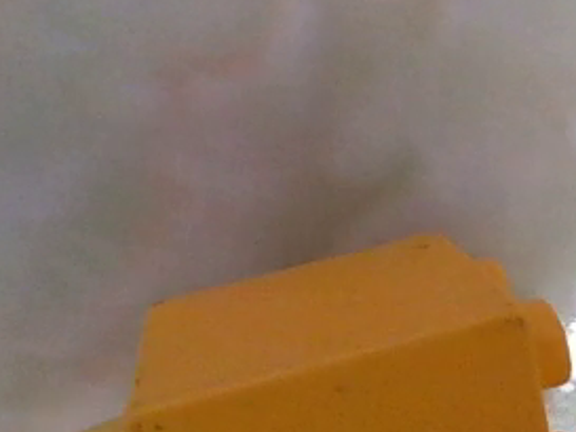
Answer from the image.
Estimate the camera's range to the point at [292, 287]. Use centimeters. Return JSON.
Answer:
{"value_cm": 10.2}
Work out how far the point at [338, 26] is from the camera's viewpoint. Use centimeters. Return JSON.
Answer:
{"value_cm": 11.0}
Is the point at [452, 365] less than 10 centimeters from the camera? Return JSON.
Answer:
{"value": true}
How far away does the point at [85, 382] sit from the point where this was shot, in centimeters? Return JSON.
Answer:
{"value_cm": 12.0}
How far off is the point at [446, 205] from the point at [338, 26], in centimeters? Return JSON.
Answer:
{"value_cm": 2.9}
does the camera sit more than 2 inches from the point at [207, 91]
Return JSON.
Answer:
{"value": true}
